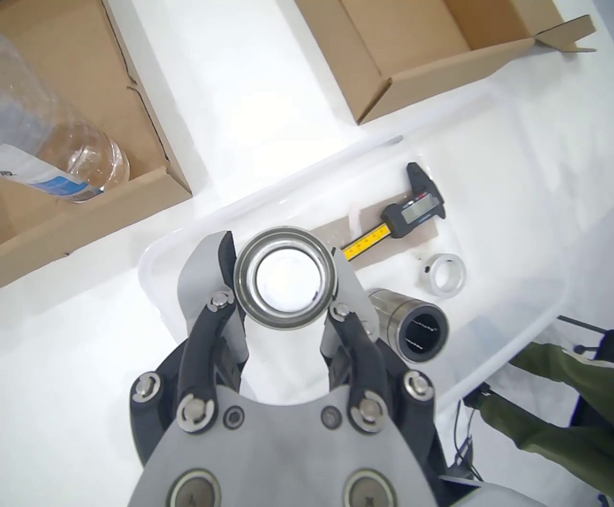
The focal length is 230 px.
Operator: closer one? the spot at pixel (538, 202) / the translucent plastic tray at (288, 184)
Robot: The translucent plastic tray at (288, 184)
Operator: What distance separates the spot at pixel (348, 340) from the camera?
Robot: Around 8.4 centimeters
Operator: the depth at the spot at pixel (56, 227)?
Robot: Around 14.6 centimeters
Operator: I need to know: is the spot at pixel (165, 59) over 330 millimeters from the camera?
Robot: Nope
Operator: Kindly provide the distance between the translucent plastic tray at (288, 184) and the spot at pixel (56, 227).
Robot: Around 18.9 centimeters
